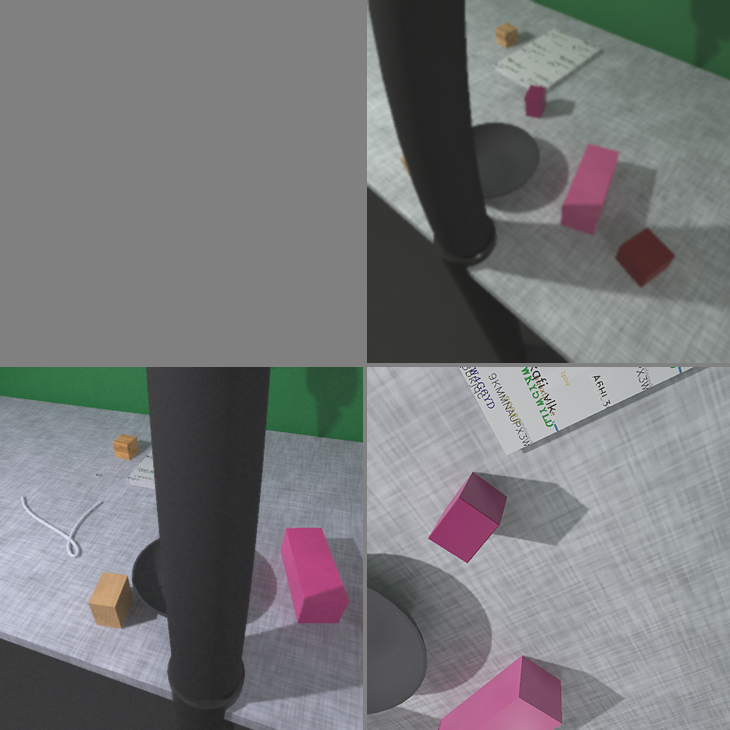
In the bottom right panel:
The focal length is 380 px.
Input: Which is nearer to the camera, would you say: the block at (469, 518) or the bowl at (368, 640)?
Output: the block
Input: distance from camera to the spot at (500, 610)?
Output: 13.4 inches
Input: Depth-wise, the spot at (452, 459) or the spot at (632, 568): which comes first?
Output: the spot at (452, 459)
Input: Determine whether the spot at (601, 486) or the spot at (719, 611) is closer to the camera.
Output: the spot at (601, 486)
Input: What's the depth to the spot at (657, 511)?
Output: 11.5 inches
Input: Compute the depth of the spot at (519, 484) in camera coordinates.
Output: 11.1 inches
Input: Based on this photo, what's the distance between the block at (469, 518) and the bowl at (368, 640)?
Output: 7.5 inches
